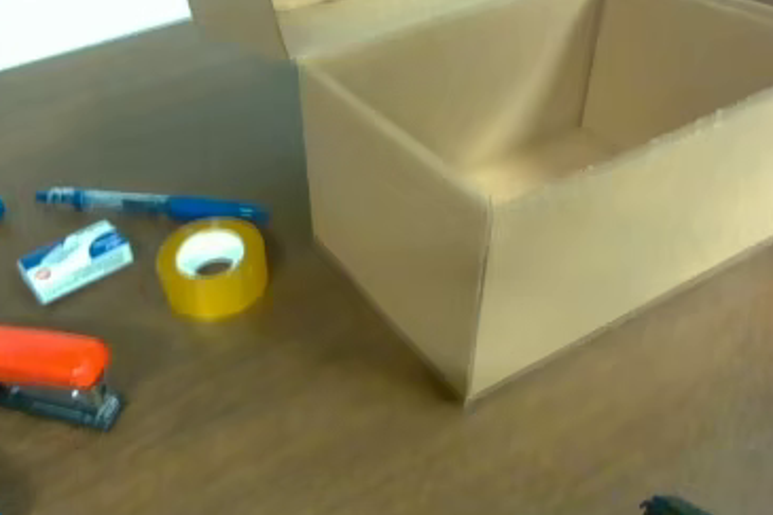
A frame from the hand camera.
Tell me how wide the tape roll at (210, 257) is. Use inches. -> 2.1
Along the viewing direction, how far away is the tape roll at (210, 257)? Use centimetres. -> 34.1
